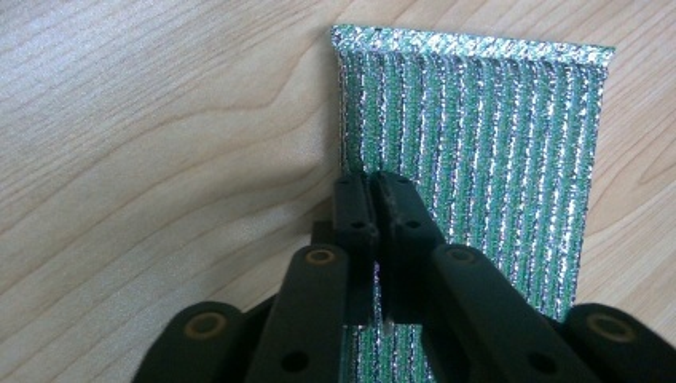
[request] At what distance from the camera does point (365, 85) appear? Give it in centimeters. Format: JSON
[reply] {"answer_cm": 9.5}
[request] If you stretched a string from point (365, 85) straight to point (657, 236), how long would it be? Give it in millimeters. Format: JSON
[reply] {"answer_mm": 168}
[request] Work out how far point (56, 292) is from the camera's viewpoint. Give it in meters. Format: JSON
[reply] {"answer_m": 0.097}
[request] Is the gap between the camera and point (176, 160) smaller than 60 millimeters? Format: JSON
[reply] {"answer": false}
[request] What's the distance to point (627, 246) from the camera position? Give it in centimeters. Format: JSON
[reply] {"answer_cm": 15.9}
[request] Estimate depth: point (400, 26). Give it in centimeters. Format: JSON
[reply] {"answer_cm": 9.7}
